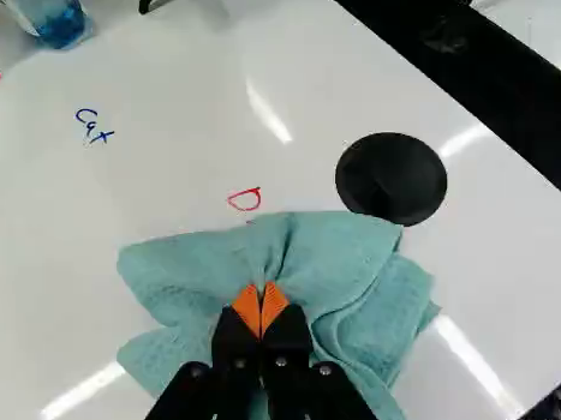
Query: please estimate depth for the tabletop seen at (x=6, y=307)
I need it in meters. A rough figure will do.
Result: about 0.22 m
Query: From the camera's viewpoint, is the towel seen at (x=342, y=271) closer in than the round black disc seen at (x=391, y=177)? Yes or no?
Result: yes
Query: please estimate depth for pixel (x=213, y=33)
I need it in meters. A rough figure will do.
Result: about 0.34 m
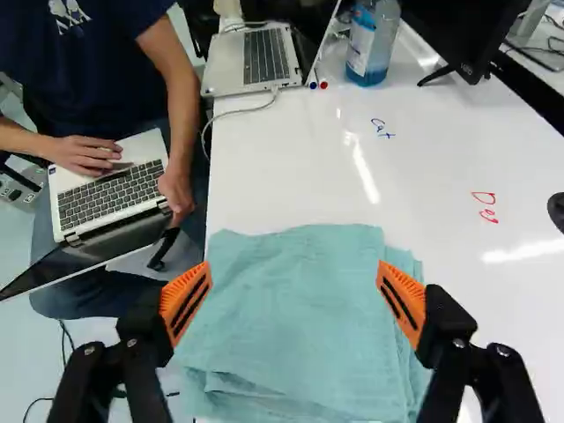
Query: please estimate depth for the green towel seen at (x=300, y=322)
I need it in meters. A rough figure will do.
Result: about 0.22 m
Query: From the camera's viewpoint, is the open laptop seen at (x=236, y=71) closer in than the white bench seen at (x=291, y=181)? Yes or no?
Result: no
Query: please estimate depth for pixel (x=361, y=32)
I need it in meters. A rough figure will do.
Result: about 0.37 m
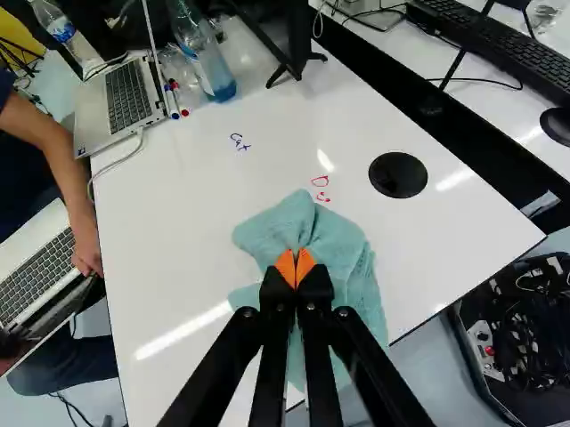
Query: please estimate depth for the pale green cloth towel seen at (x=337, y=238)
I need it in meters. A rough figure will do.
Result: about 0.21 m
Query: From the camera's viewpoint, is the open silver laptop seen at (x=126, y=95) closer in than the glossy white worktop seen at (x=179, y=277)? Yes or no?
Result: no
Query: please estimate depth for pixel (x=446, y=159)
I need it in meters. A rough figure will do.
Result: about 0.34 m
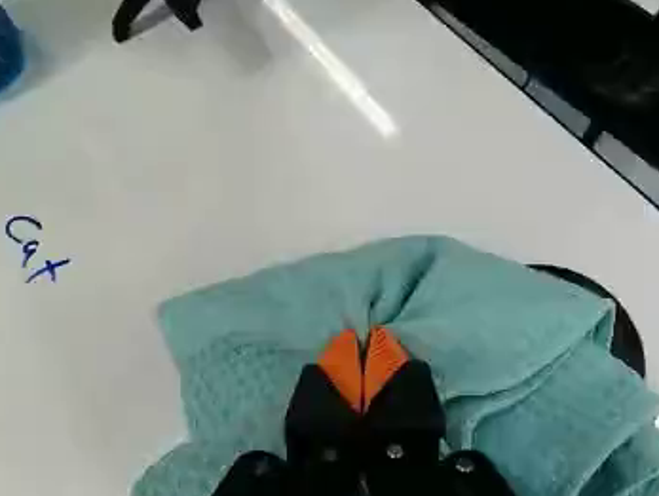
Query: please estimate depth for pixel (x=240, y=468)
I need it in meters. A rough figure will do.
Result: about 0.12 m
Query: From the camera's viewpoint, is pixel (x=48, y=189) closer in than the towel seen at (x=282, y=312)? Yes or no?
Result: no
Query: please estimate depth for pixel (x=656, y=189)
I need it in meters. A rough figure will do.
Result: about 0.24 m
